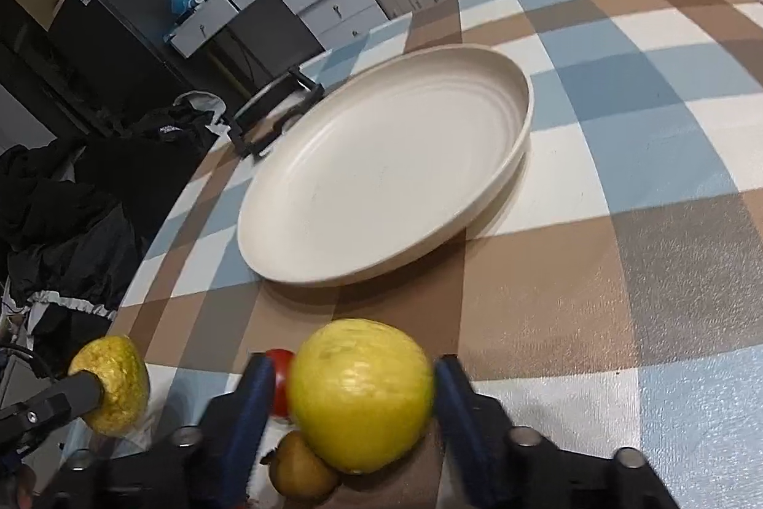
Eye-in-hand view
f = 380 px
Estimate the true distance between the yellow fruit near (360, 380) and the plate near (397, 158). About 15.9 cm.
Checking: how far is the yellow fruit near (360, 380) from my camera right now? About 10.3 cm.
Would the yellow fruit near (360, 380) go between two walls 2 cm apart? No.
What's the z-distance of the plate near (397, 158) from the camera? About 22.3 cm.
